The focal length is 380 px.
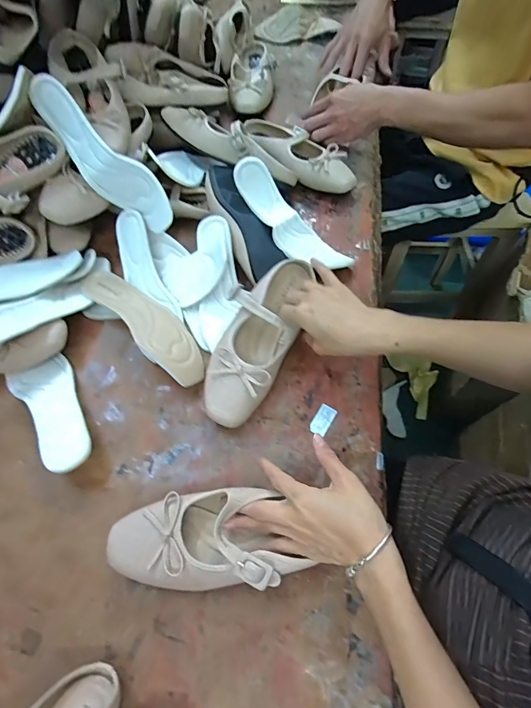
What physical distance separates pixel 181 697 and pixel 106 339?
0.42m

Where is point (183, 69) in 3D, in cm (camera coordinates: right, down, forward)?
(-14.9, -51.8, 69.1)

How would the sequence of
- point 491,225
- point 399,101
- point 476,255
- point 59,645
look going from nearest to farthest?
point 59,645 → point 399,101 → point 491,225 → point 476,255

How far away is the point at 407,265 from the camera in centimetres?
140.6

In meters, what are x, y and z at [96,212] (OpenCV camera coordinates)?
(-0.247, -0.208, 0.558)

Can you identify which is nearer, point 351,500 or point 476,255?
point 351,500

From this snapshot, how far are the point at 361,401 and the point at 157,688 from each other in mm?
365

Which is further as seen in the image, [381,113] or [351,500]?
[381,113]

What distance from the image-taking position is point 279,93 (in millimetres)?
814

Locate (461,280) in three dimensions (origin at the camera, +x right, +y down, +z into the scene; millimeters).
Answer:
(727, -274, 1411)

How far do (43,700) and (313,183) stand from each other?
726 mm

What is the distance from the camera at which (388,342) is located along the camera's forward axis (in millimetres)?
396

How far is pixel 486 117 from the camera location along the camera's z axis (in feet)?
1.85

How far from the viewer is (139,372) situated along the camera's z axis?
0.51 metres

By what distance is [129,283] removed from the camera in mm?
558

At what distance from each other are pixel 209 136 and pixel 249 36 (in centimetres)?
44.7

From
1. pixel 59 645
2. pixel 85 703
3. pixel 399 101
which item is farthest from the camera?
pixel 399 101

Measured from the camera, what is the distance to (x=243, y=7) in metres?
0.80

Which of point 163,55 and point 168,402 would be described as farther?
point 163,55

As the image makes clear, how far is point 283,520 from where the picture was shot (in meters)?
0.37

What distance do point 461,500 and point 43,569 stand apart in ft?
1.59

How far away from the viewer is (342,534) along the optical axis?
0.35 m

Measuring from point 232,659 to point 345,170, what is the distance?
685 mm
